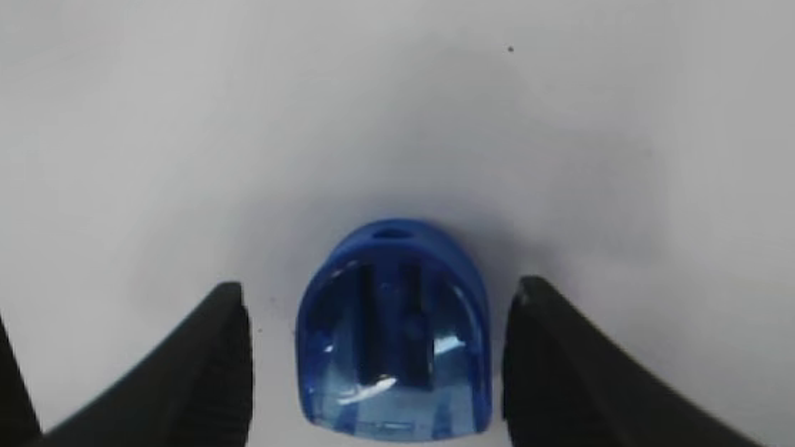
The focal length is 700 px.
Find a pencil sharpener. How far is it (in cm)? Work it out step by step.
Location: (394, 332)
Edge pixels: (393, 220), (393, 442)
Span in pixels = 442 - 220 = 222 px
Real span ~ 4.2 cm
Depth = focal length * real span / span in pixels = 700 * 4.2 / 222 = 13.2 cm
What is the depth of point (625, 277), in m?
0.137
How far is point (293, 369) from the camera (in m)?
0.153
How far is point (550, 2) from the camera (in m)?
0.134
